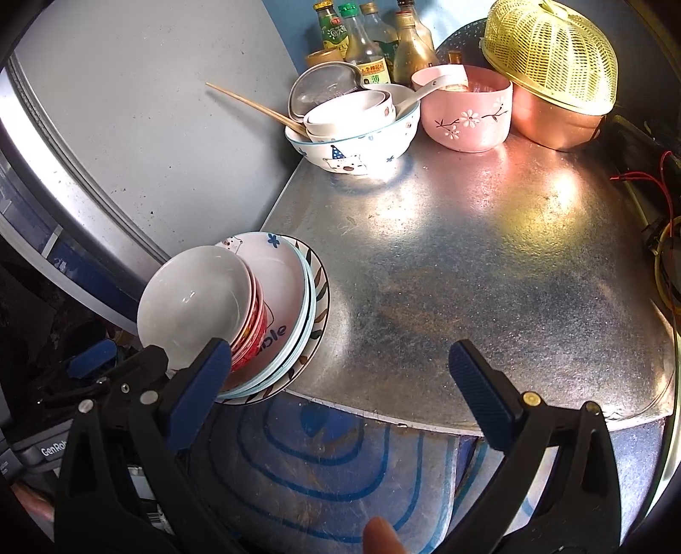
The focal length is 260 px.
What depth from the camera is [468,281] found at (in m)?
0.233

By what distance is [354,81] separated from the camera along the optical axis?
0.332 metres

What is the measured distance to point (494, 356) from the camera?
187 millimetres

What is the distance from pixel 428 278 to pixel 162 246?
319 millimetres

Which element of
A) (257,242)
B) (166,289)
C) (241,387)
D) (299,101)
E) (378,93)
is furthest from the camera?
(299,101)

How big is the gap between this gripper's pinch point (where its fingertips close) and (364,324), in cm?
12.1

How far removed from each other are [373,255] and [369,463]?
0.692ft

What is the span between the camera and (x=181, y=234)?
305 millimetres

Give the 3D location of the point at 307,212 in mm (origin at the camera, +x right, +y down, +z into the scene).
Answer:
(-41, -81, 359)

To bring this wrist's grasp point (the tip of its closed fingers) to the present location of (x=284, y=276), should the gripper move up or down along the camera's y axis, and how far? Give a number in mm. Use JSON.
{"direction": "up", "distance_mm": 30}

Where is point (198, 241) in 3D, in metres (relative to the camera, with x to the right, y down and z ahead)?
(-0.196, -0.041, 0.332)

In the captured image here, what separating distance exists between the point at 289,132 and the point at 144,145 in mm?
206

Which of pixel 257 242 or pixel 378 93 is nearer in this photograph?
pixel 257 242

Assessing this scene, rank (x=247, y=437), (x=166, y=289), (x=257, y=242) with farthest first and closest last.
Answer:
(x=257, y=242) → (x=247, y=437) → (x=166, y=289)

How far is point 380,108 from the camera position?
10.73 inches

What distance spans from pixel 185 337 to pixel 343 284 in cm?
16.7

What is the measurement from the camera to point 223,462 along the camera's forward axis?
0.205 metres

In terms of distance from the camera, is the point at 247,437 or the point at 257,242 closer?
the point at 247,437

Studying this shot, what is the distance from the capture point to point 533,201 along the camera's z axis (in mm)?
252

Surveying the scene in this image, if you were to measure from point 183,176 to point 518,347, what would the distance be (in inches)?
16.87

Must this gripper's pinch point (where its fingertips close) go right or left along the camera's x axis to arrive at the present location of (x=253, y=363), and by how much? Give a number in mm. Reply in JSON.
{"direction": "left", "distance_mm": 69}

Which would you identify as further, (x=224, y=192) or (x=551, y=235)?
(x=224, y=192)

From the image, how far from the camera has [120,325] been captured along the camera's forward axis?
599mm

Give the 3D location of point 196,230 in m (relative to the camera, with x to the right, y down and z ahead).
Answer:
(-0.197, -0.057, 0.327)

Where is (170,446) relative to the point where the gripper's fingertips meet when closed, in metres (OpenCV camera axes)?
(-0.050, 0.015, -0.078)

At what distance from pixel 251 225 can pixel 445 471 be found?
435mm

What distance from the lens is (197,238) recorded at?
33.1 centimetres
